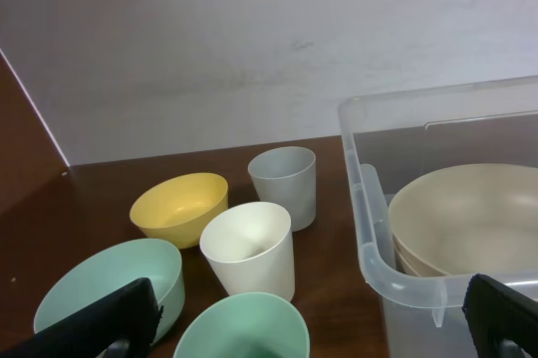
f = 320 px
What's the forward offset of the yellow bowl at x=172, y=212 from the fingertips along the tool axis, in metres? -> ~0.307 metres
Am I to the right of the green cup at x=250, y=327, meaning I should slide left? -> Yes
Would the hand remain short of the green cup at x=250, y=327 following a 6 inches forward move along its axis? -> No
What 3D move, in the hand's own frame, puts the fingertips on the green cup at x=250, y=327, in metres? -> 0.042 metres left, 0.111 metres down and 0.079 metres forward
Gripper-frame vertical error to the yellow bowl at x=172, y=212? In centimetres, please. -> 16.3 centimetres down
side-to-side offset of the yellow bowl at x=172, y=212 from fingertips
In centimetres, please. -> 19.6 centimetres left
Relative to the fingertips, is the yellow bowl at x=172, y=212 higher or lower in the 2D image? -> Higher
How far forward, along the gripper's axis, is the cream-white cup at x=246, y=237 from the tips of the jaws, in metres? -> ~0.183 metres
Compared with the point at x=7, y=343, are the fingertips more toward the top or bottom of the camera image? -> Top
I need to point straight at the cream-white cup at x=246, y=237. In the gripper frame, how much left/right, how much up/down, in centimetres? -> 6.5 centimetres left and 11.3 centimetres down
